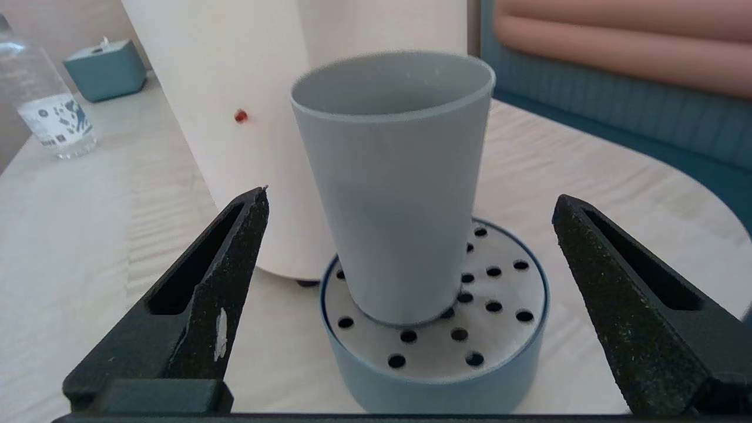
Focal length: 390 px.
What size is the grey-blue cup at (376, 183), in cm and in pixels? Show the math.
Real size ≈ 12.2 cm
Edges: (356, 304), (399, 52)
Size in the image = √((399 − 356)² + (304 − 52)²) = 256 px
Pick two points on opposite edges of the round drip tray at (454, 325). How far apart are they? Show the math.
Real size ≈ 10.8 cm
Edges: (337, 358), (547, 300)
Size in the image = √((547 − 337)² + (358 − 300)²) = 218 px
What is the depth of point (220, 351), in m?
0.090
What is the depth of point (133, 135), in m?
0.604
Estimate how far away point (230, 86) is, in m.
0.194
